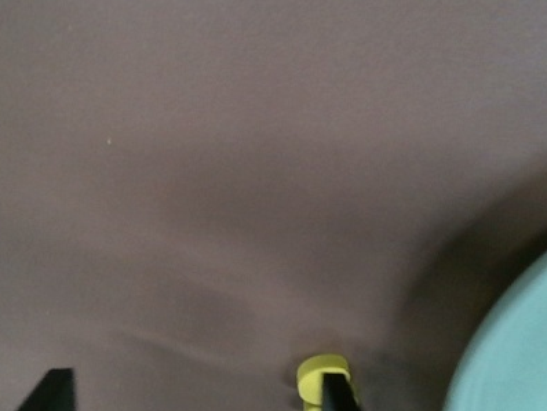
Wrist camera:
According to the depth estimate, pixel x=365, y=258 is 18.1 cm from the camera.
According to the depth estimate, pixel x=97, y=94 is 16.3 cm from the camera.
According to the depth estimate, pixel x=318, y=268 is 18.2 cm from the camera.
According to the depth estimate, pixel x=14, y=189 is 17.1 cm from the camera.
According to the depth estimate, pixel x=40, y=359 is 19.0 cm from the camera.
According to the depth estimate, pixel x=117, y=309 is 18.5 cm from the camera.
